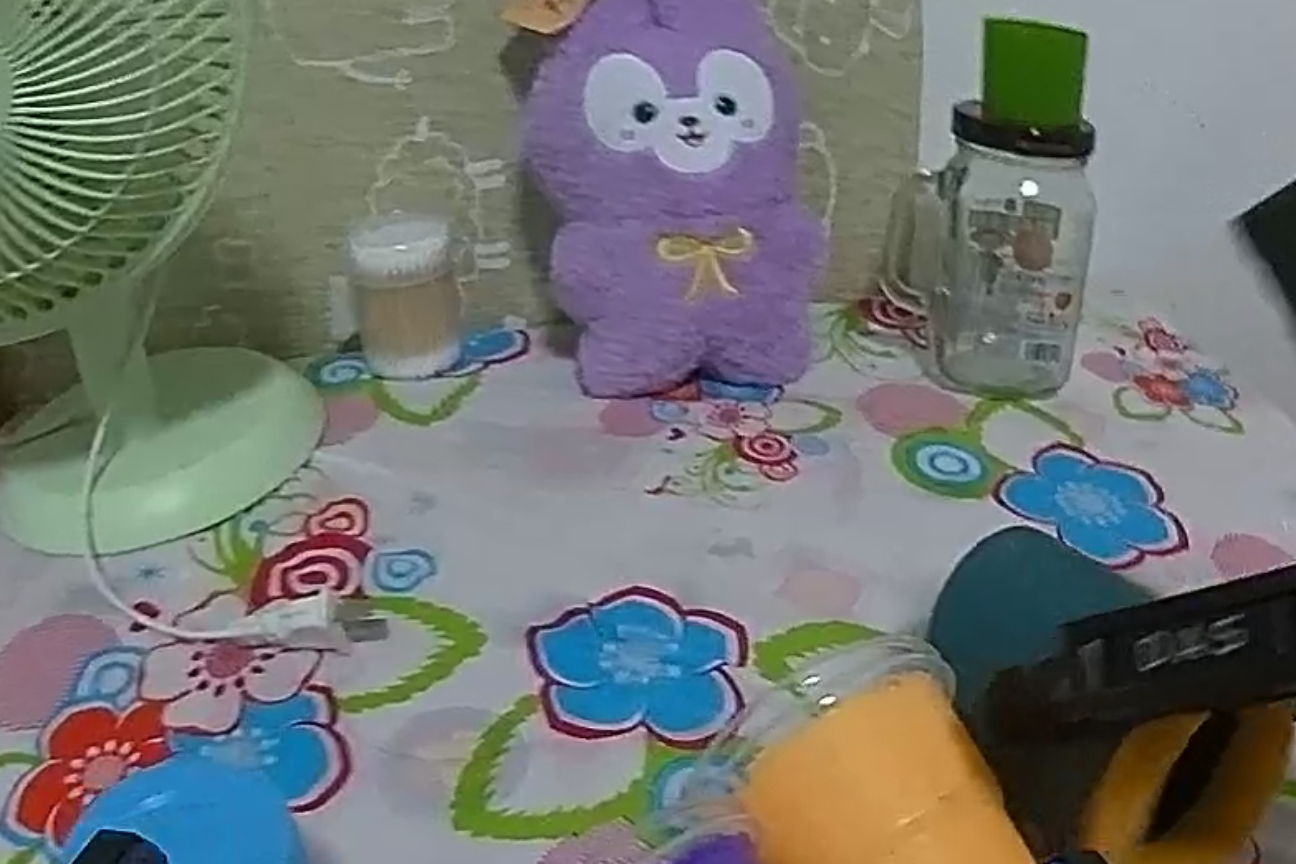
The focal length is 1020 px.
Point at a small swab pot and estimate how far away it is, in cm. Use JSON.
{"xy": [401, 298], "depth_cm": 51.0}
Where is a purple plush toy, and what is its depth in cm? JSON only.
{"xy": [679, 191], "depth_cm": 45.2}
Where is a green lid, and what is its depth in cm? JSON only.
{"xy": [1035, 73], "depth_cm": 40.2}
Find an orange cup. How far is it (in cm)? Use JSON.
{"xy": [886, 853], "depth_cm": 21.4}
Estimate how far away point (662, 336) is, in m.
0.479
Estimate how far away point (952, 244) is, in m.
0.460
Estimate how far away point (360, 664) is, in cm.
35.4
